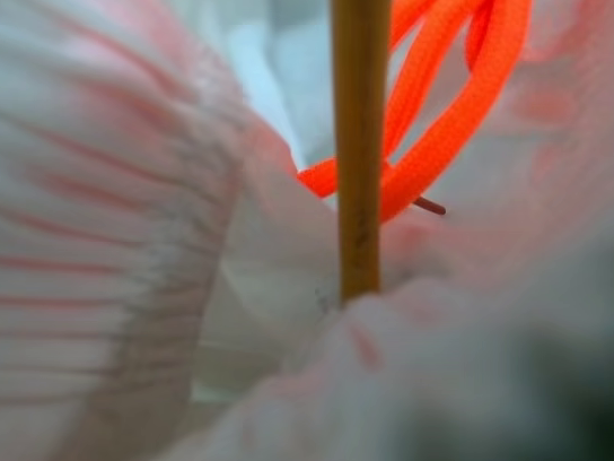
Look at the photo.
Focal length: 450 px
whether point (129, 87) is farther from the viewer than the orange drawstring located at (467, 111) yes
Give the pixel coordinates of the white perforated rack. There isn't a white perforated rack in this view.
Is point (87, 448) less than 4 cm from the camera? no
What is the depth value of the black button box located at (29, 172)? The camera can't see the black button box from here.
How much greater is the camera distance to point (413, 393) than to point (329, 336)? 3.4 cm
